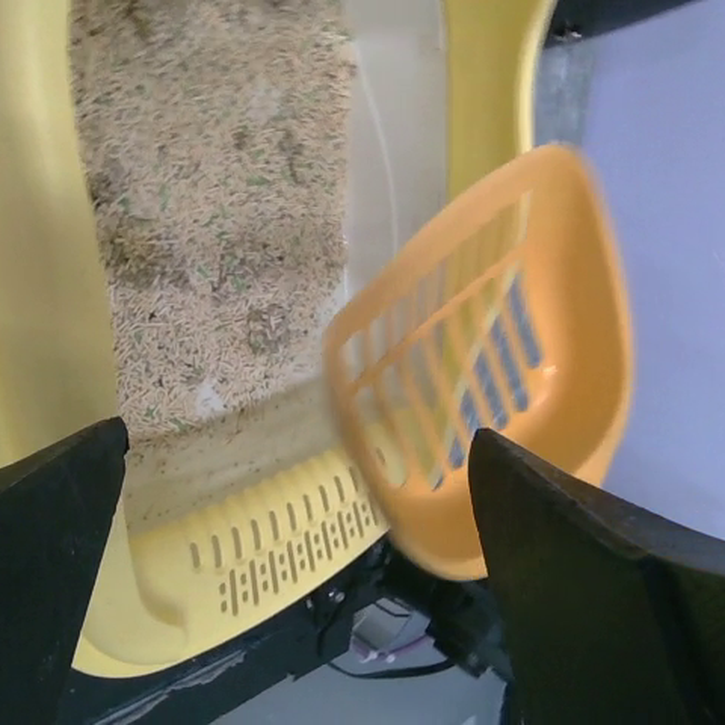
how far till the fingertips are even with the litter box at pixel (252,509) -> In the pointing direction, the distance still to close between the jaws and the litter box at pixel (252,509) is 5.8 cm.
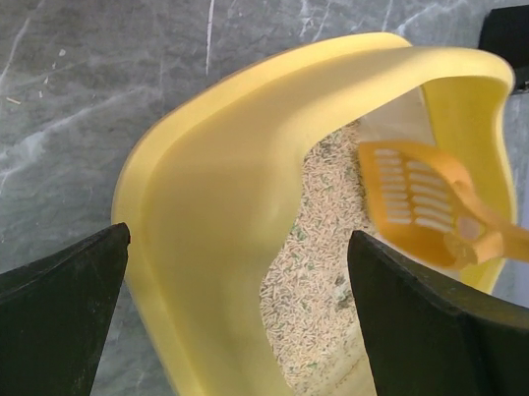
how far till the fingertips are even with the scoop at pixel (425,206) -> In the pointing direction, the distance still to close between the jaws and the scoop at pixel (425,206) is 10.0 cm.
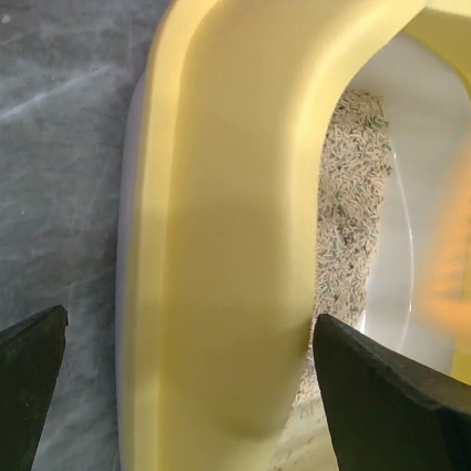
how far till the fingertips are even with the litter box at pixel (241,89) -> In the pointing direction, the distance still to close between the jaws and the litter box at pixel (241,89) is 6.1 cm.
